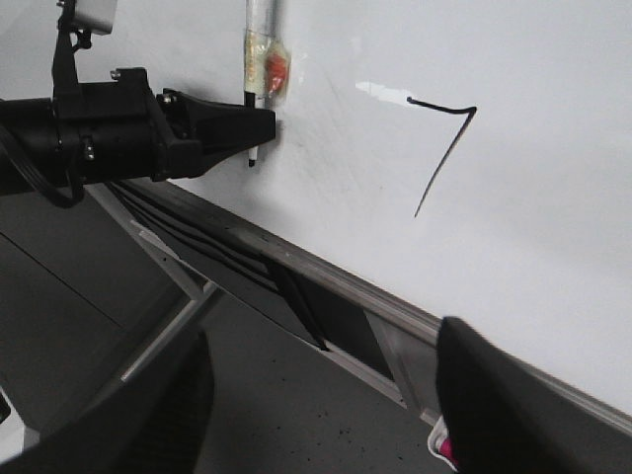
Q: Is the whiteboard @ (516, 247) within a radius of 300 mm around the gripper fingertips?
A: yes
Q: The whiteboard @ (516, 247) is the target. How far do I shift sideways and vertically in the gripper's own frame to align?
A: right 110 mm and down 34 mm
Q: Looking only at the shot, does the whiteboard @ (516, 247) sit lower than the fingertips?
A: no
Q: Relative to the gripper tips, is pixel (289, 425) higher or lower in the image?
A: lower
